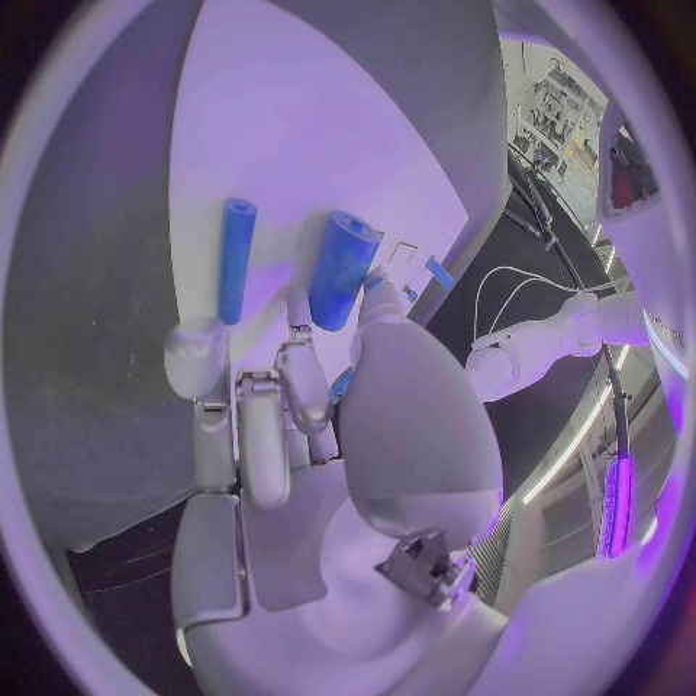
Query: What is the distance between the camera and the board seen at (321, 131)? Roughly is fine. Answer in a sentence.
Result: Seen from the camera, the board seen at (321, 131) lies at a depth of 0.07m.
Query: What is the distance between the camera and the slimmer blue peg seen at (235, 257)? Roughly is fine. Answer in a sentence.
Result: Seen from the camera, the slimmer blue peg seen at (235, 257) lies at a depth of 0.07m.
Query: What is the distance between the camera and point (486, 393)? Roughly is fine. Answer in a sentence.
Result: Seen from the camera, point (486, 393) lies at a depth of 0.32m.
